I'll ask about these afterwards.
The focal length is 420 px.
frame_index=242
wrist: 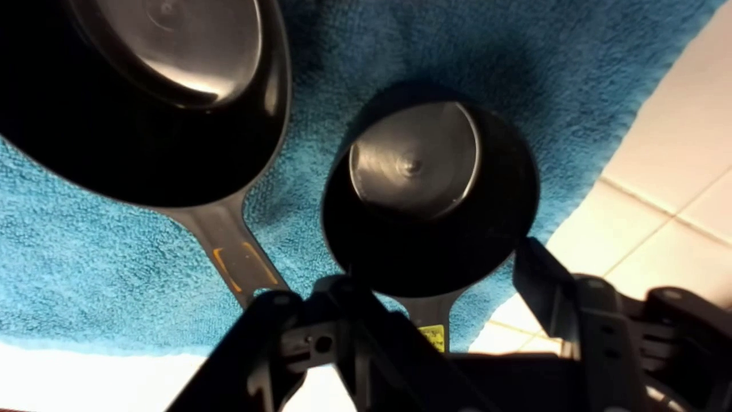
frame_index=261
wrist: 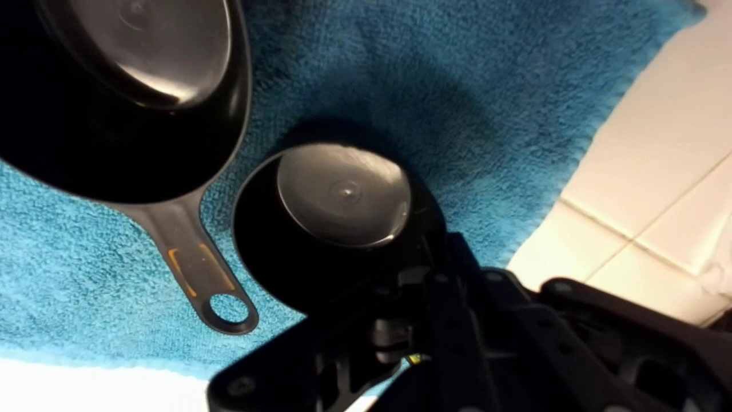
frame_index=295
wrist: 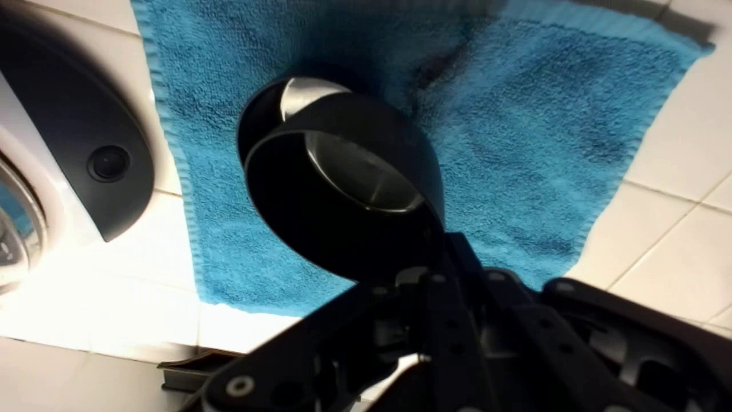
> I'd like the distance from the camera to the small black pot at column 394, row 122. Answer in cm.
17.5
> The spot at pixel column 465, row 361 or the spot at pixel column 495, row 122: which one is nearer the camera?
spot at pixel column 465, row 361
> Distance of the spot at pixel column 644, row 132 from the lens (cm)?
25.0
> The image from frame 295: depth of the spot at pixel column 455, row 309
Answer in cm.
10.4
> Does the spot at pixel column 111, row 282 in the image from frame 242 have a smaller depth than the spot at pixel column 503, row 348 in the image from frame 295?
no
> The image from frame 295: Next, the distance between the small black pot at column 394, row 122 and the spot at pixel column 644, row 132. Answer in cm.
17.1
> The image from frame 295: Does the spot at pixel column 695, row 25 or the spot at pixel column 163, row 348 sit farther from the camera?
spot at pixel column 163, row 348
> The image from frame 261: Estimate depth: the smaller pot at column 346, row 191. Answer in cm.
18.5
